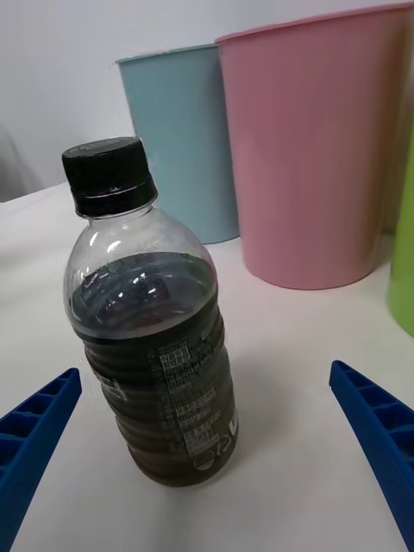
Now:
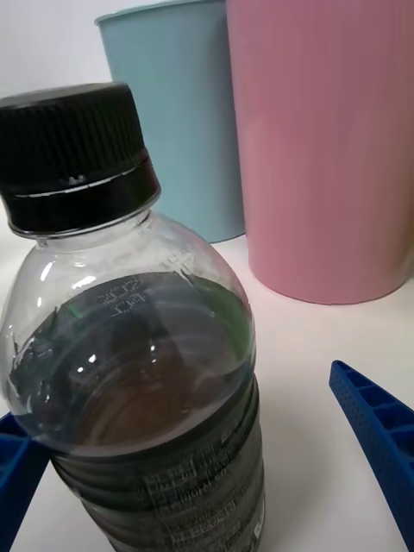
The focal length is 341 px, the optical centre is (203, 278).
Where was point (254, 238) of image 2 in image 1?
[245, 237]
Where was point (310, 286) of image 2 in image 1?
[290, 275]
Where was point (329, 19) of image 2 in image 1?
[291, 71]
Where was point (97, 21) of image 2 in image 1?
[117, 63]
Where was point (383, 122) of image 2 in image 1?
[337, 143]
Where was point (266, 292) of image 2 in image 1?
[255, 282]
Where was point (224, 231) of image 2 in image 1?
[222, 233]
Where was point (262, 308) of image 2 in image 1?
[252, 294]
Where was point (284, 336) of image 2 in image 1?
[268, 314]
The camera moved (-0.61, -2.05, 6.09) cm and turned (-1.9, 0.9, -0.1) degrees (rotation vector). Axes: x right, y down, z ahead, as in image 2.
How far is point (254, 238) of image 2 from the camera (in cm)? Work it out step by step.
Match in image 1: (245, 237)
Lens distortion: small
Corrected for the turn = (245, 237) rotated by (1.9, -0.9, 0.1) degrees = (240, 226)
Parallax in x = 240 - 254 = -14 px
Pixels from centre = 240 - 203 = 37 px
Depth = (focal length * move right - pixels from centre * move ahead) / parallax = (341 * (-0.61) - 37 * 6.09) / (-14) = (-208.01 - 225.33) / (-14) = -433.34 / (-14) = 31.0 cm
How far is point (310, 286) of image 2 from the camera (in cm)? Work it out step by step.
Match in image 1: (290, 275)
Lens distortion: small
Corrected for the turn = (290, 275) rotated by (1.9, -0.9, 0.1) degrees = (284, 264)
Parallax in x = 284 - 310 = -26 px
Pixels from centre = 284 - 203 = 81 px
Depth = (focal length * move right - pixels from centre * move ahead) / parallax = (341 * (-0.61) - 81 * 6.09) / (-26) = (-208.01 - 493.29) / (-26) = -701.3 / (-26) = 27.0 cm
